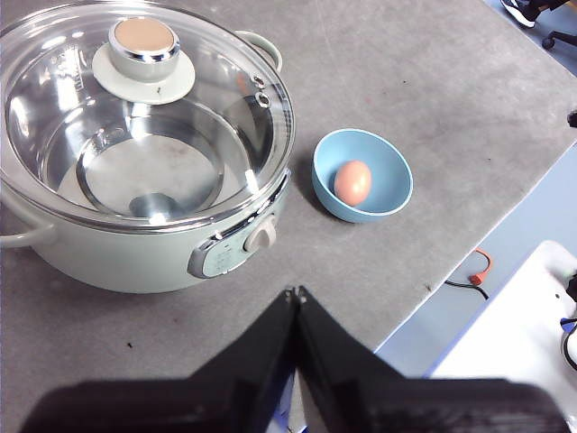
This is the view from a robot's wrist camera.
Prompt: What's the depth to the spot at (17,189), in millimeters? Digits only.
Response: 266

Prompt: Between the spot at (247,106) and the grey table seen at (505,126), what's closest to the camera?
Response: spot at (247,106)

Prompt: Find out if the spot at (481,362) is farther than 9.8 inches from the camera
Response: Yes

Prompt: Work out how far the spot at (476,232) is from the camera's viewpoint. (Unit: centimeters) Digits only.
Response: 52.3

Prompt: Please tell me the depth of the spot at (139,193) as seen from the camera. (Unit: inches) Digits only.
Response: 15.7

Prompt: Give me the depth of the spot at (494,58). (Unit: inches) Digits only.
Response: 29.0

